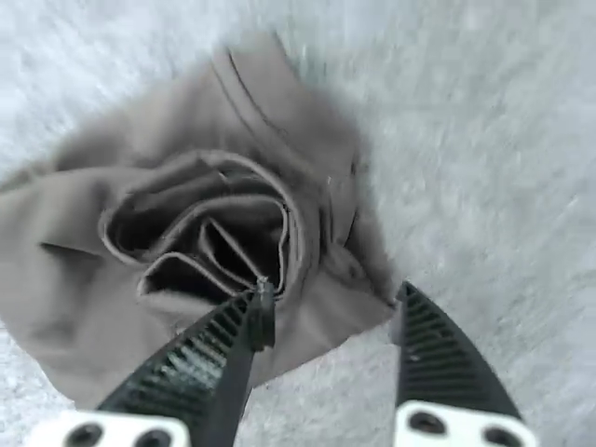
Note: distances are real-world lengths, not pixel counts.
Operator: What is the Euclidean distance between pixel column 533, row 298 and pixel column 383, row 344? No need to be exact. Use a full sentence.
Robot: The straight-line distance between pixel column 533, row 298 and pixel column 383, row 344 is 8 centimeters.
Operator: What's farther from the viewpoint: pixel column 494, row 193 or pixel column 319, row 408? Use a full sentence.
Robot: Of pixel column 494, row 193 and pixel column 319, row 408, the one farther from the camera is pixel column 319, row 408.
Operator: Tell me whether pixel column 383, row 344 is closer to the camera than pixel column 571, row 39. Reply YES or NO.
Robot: NO
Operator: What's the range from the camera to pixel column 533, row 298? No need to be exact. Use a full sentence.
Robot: The distance from the camera to pixel column 533, row 298 comes out to 21 centimeters.
